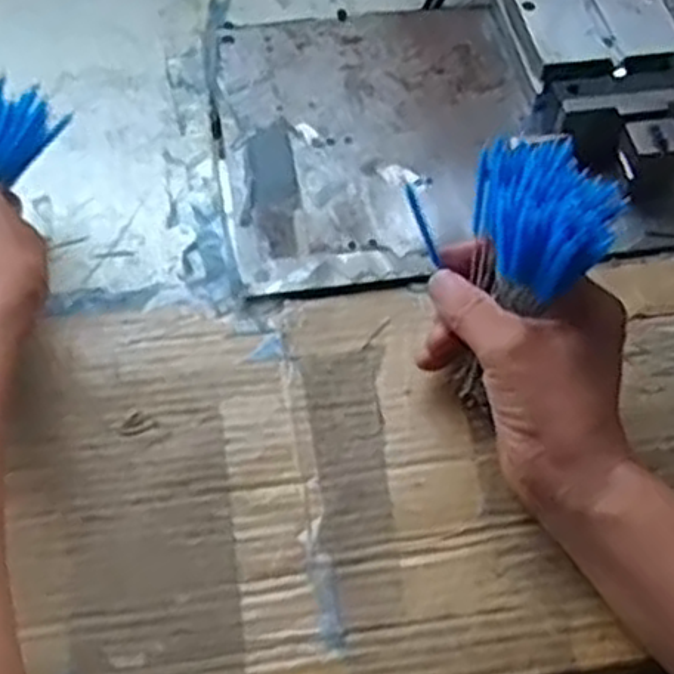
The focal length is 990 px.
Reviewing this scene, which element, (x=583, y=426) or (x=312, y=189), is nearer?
(x=583, y=426)

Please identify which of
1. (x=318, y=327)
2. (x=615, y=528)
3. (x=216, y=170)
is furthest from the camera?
(x=216, y=170)

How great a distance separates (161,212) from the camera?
0.599 meters

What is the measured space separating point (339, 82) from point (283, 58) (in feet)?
0.145

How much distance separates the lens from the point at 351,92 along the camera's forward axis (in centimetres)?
64.6

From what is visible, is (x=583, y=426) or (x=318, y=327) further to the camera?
(x=318, y=327)

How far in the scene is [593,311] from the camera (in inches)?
18.69

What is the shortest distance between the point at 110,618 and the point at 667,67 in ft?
1.497

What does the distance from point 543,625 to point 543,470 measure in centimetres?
7.4

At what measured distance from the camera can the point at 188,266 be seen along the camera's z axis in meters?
0.575

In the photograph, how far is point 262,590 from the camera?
0.474 metres

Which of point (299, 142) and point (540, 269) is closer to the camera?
point (540, 269)

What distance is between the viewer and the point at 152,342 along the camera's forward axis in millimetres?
544

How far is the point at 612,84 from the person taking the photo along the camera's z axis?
60.0cm

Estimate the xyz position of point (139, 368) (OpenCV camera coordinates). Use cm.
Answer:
(-10.6, 1.7, 53.5)

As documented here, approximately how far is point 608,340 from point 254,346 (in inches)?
7.31

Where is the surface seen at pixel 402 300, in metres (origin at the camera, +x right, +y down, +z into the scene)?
(0.037, -0.021, 0.559)

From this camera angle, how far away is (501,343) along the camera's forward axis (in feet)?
1.492

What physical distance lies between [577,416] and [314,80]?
12.28 inches

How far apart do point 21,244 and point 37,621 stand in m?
0.171

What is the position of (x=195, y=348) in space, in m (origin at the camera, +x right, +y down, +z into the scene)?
(-0.077, 0.006, 0.540)

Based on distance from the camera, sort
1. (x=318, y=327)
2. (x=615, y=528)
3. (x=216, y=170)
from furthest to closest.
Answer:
(x=216, y=170) > (x=318, y=327) > (x=615, y=528)

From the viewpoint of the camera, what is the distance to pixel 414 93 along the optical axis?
0.646 m
